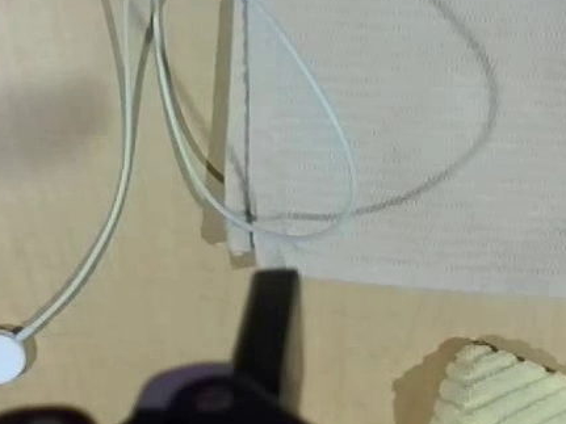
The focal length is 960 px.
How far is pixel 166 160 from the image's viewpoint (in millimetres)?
453

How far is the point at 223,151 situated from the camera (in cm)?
44.9

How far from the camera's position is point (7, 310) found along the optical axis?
1.561ft

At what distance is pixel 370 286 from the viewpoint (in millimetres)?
455

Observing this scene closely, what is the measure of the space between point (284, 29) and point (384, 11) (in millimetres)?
44

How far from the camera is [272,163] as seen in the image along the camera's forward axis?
0.436 meters

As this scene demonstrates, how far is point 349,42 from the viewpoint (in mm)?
423

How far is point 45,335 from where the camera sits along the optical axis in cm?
47.7

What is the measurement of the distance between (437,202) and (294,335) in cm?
30.2

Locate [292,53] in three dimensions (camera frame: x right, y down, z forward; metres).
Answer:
(0.005, -0.070, 0.425)

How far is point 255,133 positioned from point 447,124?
0.086 meters

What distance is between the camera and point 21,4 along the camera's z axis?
0.444 metres

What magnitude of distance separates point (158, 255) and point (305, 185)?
80mm

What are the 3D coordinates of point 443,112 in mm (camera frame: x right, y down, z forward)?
(72, -45, 426)

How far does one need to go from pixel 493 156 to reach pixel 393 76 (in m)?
0.058

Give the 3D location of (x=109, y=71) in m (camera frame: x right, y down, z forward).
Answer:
(-0.077, -0.064, 0.448)

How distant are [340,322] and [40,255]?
0.145 meters

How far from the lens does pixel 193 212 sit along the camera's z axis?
45.6 centimetres
